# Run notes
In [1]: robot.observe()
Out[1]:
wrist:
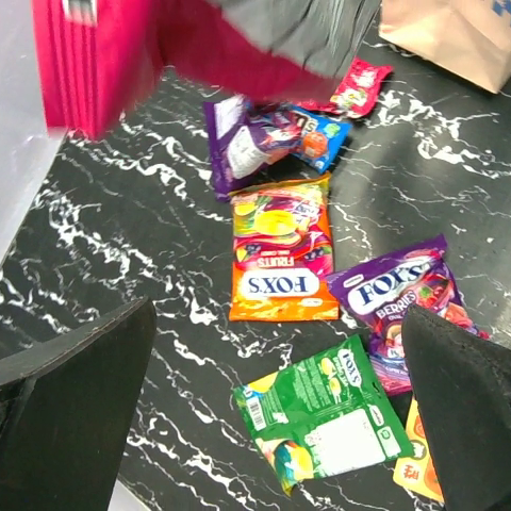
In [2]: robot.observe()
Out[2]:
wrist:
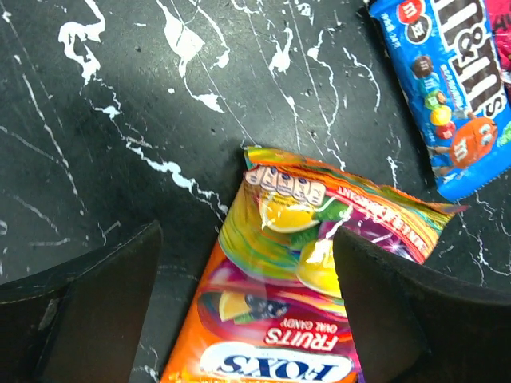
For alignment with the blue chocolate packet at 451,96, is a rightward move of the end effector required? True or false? true
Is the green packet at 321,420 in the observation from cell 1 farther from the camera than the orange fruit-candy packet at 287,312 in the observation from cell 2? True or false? true
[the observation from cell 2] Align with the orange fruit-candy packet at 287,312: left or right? right
